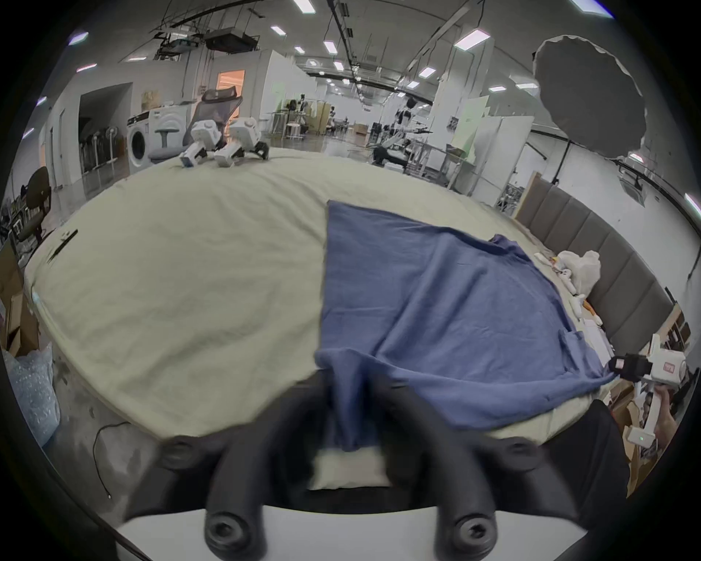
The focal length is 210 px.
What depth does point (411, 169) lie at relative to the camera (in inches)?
148.83

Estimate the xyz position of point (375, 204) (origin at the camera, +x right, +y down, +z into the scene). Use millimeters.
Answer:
(64, -190, 495)

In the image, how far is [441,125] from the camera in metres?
4.109

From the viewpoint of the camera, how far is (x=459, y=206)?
0.760 metres

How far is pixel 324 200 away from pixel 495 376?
447mm

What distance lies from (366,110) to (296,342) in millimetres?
7300

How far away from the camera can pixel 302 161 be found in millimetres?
721

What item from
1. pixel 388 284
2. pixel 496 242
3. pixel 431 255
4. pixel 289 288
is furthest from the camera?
pixel 496 242

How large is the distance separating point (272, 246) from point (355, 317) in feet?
0.517

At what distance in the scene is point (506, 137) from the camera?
6.620ft

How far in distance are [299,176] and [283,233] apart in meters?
0.338

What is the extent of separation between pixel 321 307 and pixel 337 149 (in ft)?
16.271

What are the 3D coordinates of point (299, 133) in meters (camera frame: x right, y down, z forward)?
(-1.348, -3.862, 4.453)

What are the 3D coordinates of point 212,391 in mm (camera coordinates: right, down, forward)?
(-108, 87, 124)

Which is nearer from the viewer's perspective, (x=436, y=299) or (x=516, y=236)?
(x=436, y=299)

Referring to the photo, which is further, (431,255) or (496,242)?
(496,242)

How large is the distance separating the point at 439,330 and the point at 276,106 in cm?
728.1

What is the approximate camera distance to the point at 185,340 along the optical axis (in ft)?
0.476

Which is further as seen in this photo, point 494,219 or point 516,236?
point 494,219

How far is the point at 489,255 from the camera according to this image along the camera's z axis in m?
0.451

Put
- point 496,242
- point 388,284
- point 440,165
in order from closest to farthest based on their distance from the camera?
point 388,284 → point 496,242 → point 440,165

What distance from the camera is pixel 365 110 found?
5077 millimetres

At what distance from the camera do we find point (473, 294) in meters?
0.307
